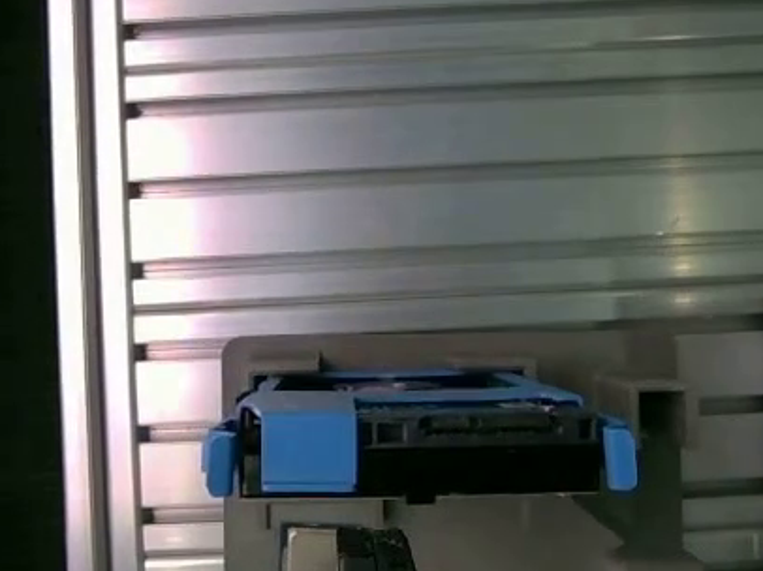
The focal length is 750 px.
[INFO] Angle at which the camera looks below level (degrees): 87°
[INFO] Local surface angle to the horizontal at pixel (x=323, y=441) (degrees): 2°
